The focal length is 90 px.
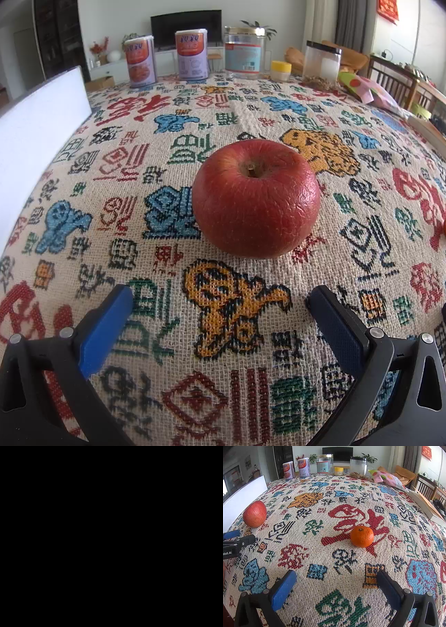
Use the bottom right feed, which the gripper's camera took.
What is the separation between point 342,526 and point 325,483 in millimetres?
264

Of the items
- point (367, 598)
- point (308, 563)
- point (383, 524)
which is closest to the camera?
point (367, 598)

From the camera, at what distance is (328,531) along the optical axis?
0.158m

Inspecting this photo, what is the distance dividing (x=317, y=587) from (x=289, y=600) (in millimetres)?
40

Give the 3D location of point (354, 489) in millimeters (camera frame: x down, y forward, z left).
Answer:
(-156, 281, -65)

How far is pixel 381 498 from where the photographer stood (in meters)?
0.250

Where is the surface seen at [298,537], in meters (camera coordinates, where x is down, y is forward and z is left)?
(0.002, 0.149, 0.059)

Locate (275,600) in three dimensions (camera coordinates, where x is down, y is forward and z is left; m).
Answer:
(0.050, 0.052, 0.048)

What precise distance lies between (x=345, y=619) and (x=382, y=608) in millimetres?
44

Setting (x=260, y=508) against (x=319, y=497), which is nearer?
(x=260, y=508)

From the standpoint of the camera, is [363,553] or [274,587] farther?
[363,553]

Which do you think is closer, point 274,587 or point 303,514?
point 274,587

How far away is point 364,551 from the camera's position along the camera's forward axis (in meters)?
0.130

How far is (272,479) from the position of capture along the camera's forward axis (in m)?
3.005

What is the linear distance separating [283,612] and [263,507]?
0.213m

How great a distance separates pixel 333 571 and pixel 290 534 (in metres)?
0.100

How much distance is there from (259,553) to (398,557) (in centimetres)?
23.3

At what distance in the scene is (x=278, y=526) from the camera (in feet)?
0.561

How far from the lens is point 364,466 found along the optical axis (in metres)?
0.351

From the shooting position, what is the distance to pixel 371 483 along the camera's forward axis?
0.348 metres

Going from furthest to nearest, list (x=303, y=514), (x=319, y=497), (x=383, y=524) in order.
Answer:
1. (x=319, y=497)
2. (x=303, y=514)
3. (x=383, y=524)

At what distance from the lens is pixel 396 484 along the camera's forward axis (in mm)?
332

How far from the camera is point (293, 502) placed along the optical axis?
0.767ft
